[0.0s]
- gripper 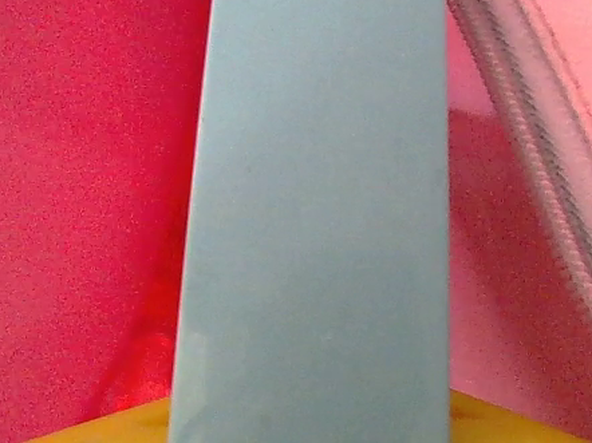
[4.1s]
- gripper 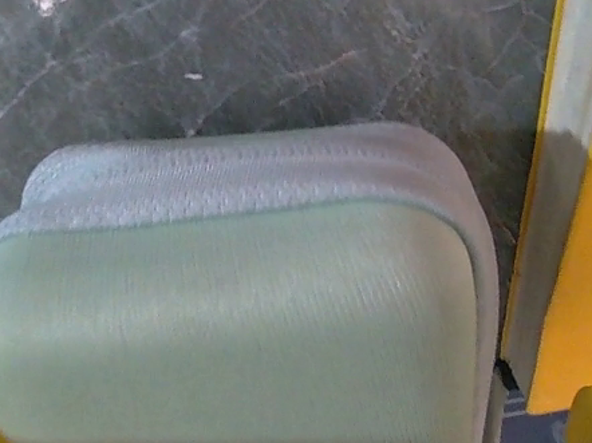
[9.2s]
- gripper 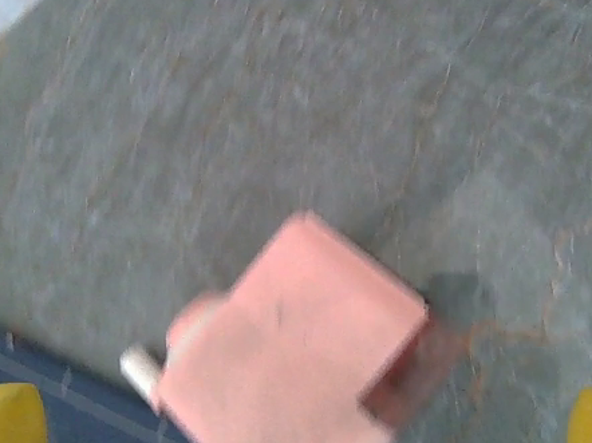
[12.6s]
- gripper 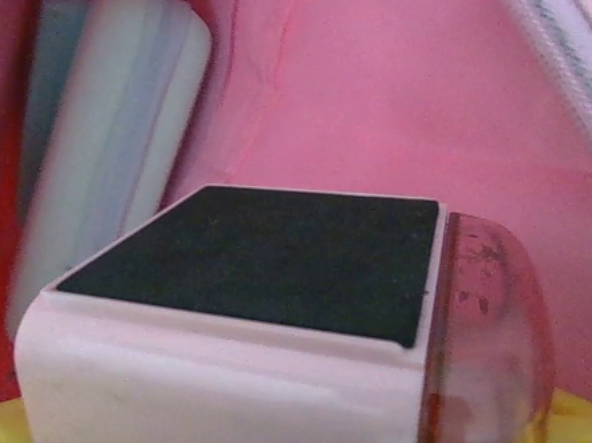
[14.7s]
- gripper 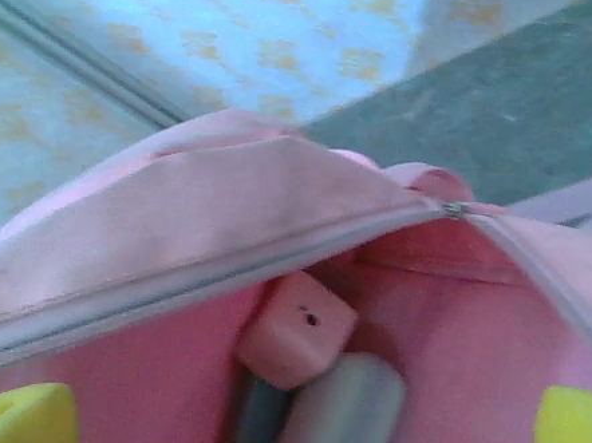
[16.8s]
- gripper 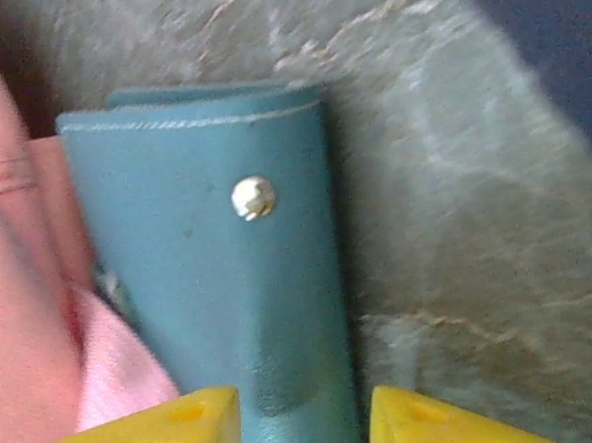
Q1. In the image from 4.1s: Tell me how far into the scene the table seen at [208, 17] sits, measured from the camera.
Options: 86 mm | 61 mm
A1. 86 mm

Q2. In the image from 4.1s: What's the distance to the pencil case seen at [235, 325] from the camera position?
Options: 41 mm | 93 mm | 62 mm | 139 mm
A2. 62 mm

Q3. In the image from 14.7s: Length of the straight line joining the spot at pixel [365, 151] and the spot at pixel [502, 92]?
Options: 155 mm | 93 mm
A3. 155 mm

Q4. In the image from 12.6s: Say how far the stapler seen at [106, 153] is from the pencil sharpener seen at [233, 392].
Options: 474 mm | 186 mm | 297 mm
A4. 186 mm

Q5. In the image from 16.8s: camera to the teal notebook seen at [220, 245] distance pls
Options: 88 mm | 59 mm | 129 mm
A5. 88 mm

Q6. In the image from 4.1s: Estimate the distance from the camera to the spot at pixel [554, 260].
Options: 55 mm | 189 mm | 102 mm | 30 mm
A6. 102 mm

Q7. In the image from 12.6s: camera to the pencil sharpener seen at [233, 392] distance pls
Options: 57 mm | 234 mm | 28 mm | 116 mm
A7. 57 mm

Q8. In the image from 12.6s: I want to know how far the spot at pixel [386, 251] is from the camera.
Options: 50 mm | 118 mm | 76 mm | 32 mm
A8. 76 mm

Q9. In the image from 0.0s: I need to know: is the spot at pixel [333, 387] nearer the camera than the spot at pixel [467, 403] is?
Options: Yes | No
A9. Yes

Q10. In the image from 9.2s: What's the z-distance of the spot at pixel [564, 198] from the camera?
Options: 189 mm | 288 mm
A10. 189 mm

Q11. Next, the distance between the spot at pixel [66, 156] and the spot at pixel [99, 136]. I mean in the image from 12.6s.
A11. 18 mm

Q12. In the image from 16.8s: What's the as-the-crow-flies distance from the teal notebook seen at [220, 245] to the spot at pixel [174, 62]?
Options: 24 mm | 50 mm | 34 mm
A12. 50 mm

